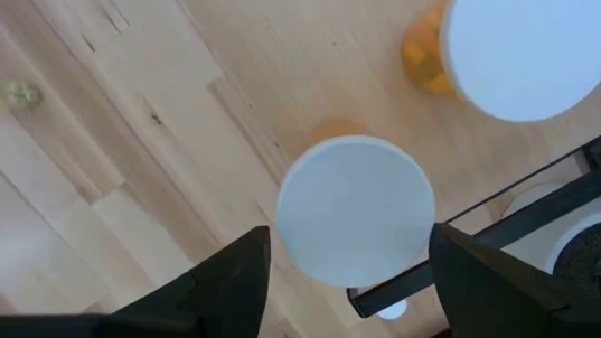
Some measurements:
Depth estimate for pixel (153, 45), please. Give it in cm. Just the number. 29.6
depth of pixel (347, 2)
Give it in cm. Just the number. 14.6
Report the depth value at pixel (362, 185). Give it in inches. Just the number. 3.8
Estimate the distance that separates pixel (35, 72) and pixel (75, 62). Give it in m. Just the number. 0.035
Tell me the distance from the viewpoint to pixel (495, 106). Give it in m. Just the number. 0.093
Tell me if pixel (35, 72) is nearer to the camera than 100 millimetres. No
